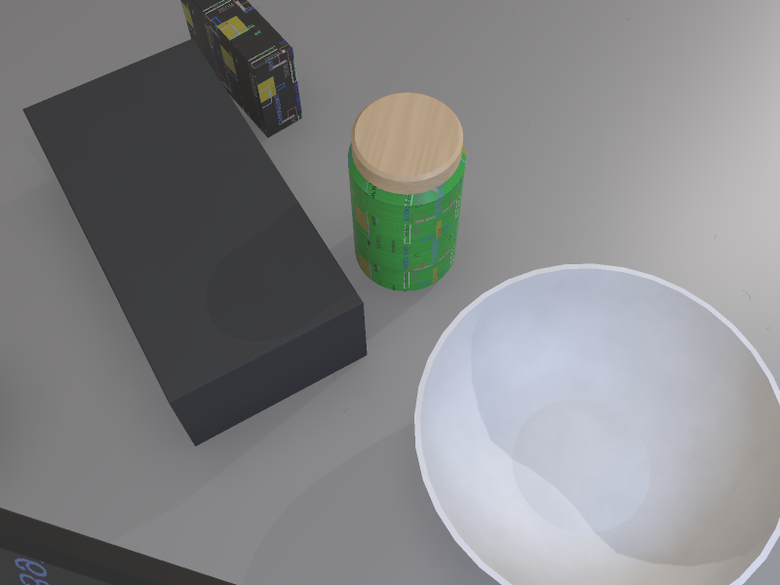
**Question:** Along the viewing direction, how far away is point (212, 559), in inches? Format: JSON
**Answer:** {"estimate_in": 18.9}

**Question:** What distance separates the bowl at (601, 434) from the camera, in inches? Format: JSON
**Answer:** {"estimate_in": 20.0}

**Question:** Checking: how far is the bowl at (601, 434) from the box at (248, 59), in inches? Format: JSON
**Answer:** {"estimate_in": 12.1}

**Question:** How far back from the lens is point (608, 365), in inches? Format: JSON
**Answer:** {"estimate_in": 20.4}

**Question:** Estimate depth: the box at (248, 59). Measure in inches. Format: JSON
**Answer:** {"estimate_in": 21.8}

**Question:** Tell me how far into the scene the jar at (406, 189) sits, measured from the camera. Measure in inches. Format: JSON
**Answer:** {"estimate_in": 18.0}

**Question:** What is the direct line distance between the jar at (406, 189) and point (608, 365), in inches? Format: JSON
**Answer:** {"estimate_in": 6.4}

